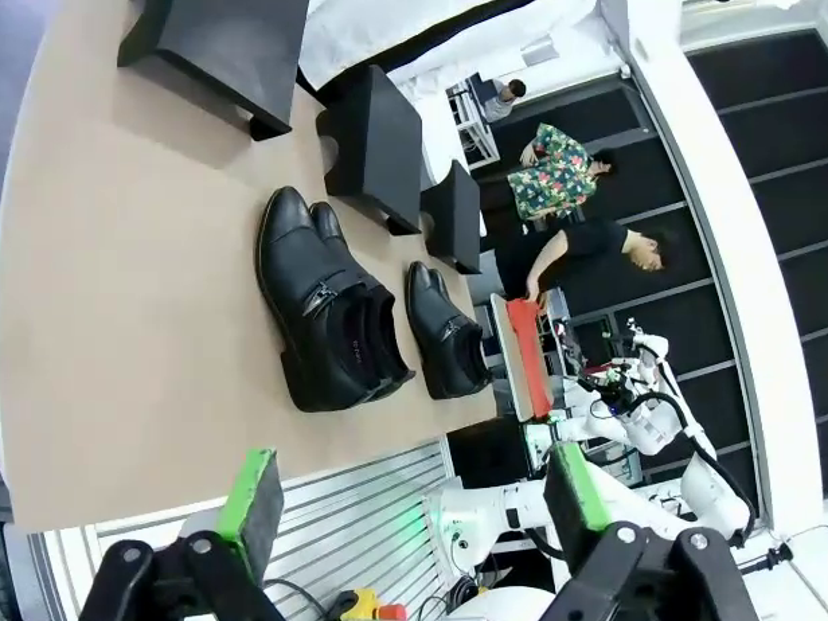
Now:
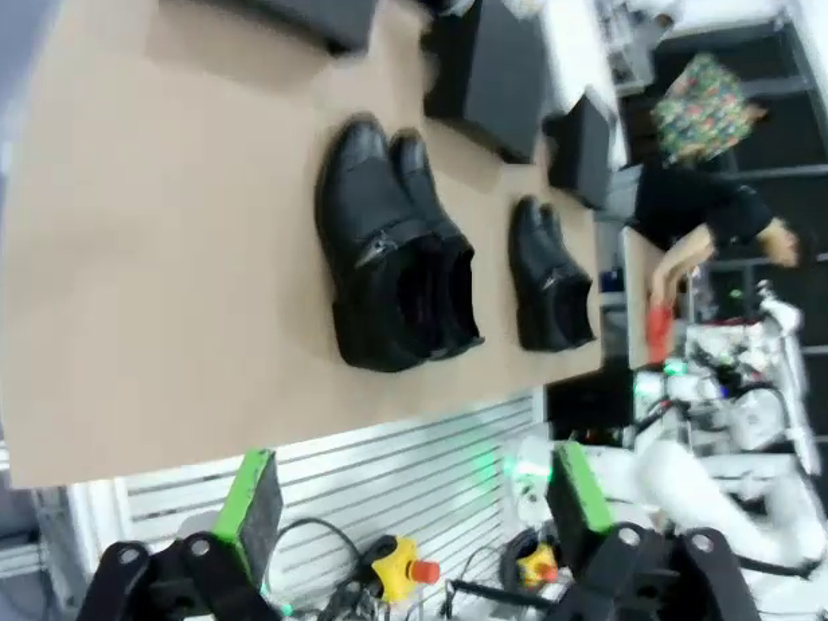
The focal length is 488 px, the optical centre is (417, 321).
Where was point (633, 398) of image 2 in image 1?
[528, 449]
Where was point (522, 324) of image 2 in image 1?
[427, 376]
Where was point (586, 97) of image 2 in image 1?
[455, 168]
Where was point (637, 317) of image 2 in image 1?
[517, 375]
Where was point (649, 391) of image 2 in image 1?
[541, 440]
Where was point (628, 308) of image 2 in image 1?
[507, 367]
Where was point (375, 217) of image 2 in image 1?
[313, 271]
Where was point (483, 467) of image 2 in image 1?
[413, 520]
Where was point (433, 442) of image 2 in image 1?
[368, 499]
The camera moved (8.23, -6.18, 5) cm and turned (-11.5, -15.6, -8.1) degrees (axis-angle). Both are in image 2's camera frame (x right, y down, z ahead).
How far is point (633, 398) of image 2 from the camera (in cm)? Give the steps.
In image 1: (528, 449)
Lens distortion: too large to triangulate
Estimated depth ≈ 196.4 cm
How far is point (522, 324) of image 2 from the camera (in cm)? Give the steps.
In image 1: (427, 376)
Lens distortion: small
Without the rotation = (427, 376) rotated by (11.5, 15.6, 8.1) degrees = (563, 288)
Shift in x = 563 - 522 = 41 px
Pixels from centre = 563 - 417 = 146 px
Depth = (focal length × move right - pixels from centre × move ahead) / shift = (488 × 8.23 - 146 × 5) / 41 = (4016.24 - 730) / 41 = 3286.24 / 41 = 80.2 cm
